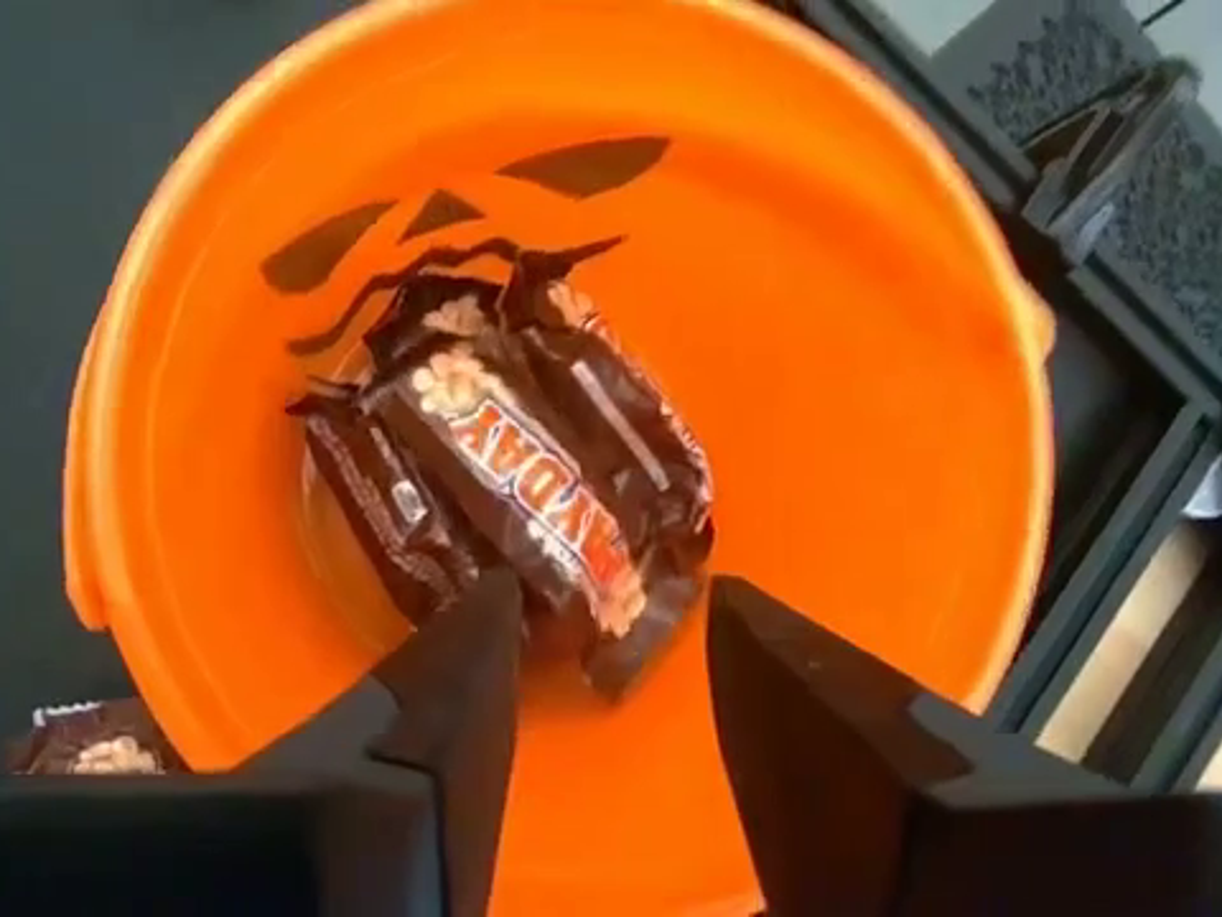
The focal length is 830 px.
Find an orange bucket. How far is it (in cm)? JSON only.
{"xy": [133, 332], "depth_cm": 10.9}
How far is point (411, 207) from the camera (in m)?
0.174
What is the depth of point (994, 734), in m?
0.065
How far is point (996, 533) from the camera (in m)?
0.138
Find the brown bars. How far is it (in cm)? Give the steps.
Position in the image: (500, 472)
Opposite edges: (358, 537), (676, 413)
Size in pixels = √((676 - 358)² + (537 - 413)²) = 341 px
Physical size ≈ 8.2 cm
Distance = focal length · physical size / size in pixels = 830 · 8.2 / 341 = 20.0 cm
